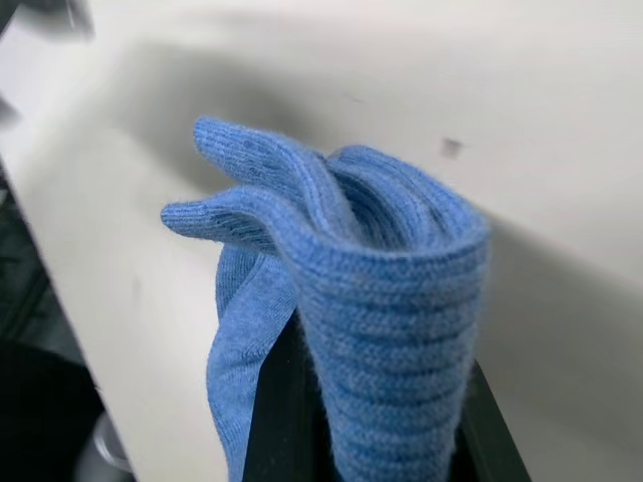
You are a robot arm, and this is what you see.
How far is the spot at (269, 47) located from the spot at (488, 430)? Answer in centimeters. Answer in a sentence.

The Euclidean distance from the spot at (269, 47) to the spot at (488, 430) measures 18.6 centimeters.

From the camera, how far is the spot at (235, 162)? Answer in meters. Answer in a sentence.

The spot at (235, 162) has a depth from the camera of 0.080 meters.

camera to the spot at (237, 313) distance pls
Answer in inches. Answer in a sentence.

The range from the camera to the spot at (237, 313) is 4.2 inches.

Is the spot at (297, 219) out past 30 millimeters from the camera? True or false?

True

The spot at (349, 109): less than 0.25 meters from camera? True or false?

True

